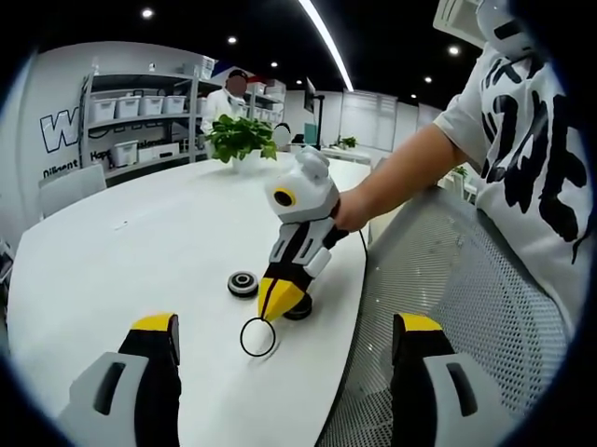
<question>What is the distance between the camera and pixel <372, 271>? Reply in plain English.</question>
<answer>Measured from the camera, pixel <372, 271> is 14 inches away.</answer>
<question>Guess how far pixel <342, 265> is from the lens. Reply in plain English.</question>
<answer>In this image, the depth of pixel <342, 265> is roughly 14 inches.</answer>
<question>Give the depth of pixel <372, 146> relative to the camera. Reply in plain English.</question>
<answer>Relative to the camera, pixel <372, 146> sits at a depth of 195 inches.</answer>
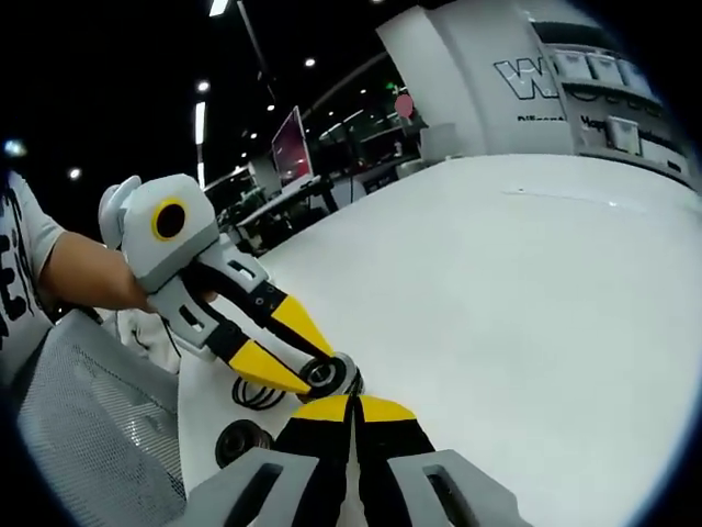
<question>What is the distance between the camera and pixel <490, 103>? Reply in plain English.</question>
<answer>Measured from the camera, pixel <490, 103> is 51 inches away.</answer>
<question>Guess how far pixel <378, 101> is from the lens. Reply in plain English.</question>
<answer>In this image, the depth of pixel <378, 101> is roughly 106 inches.</answer>
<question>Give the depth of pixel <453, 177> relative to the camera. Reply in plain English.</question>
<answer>Relative to the camera, pixel <453, 177> sits at a depth of 22 inches.</answer>
